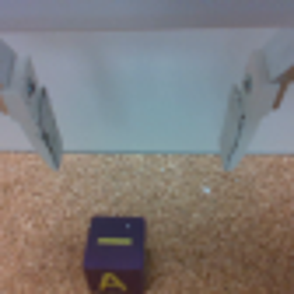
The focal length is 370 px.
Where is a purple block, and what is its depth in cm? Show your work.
Location: (113, 264)
Edges: (85, 255), (141, 255)
Size in the image = 141 - 85 = 56 px
Physical size: about 3.2 cm
Distance = focal length * physical size / size in the image = 370 * 3.2 / 56 = 21.1 cm
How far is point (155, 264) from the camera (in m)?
0.245
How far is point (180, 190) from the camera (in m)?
0.286
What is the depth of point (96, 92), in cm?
27.2
